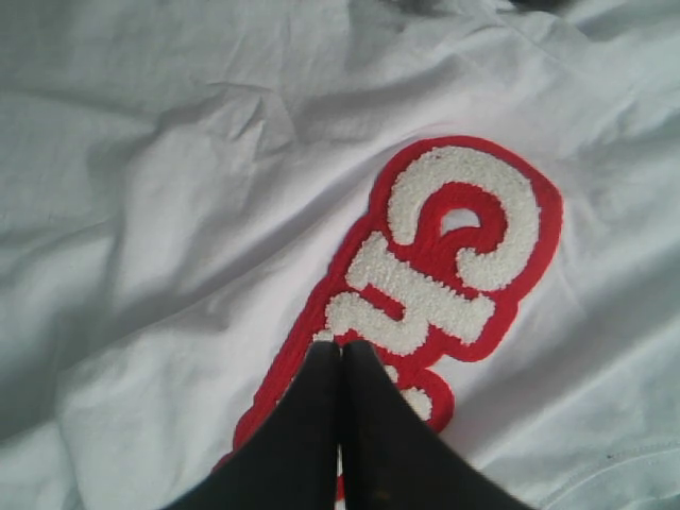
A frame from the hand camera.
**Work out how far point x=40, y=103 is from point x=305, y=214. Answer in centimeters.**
approximately 16.4 centimeters

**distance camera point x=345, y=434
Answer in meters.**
approximately 0.098 meters

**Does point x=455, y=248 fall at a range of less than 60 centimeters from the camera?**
yes

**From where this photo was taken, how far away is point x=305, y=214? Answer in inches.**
approximately 9.9 inches

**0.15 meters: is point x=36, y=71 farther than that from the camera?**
yes

